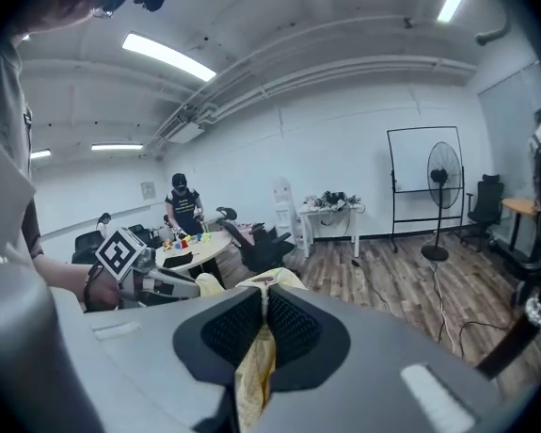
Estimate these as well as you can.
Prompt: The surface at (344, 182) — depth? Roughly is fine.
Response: 212 centimeters

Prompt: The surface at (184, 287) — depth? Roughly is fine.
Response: 20 centimeters

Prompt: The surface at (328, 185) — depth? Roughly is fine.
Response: 225 centimeters

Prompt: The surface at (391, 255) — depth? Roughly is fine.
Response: 157 centimeters

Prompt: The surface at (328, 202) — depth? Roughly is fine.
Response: 177 centimeters

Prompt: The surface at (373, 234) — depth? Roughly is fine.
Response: 212 centimeters

